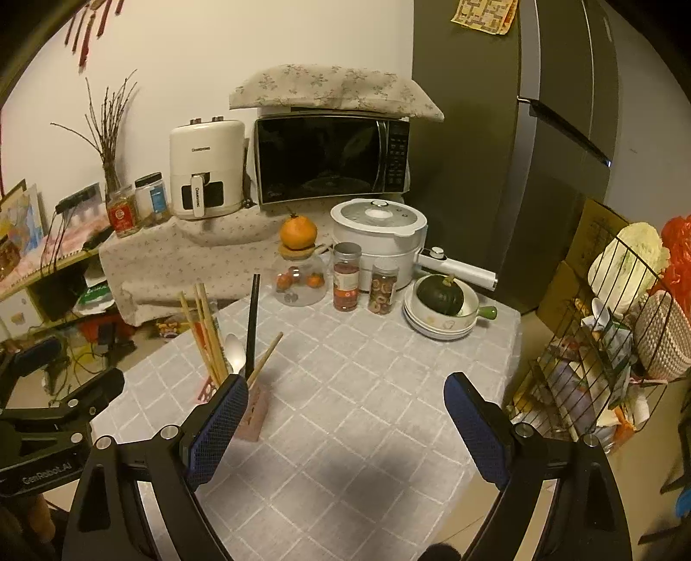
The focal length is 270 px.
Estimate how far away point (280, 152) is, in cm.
59.6
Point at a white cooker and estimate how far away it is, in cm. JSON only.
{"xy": [387, 228], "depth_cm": 54.7}
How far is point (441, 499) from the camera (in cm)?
28.9
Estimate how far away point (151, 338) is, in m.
0.82
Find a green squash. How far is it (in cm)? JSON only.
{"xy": [437, 291], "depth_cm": 51.2}
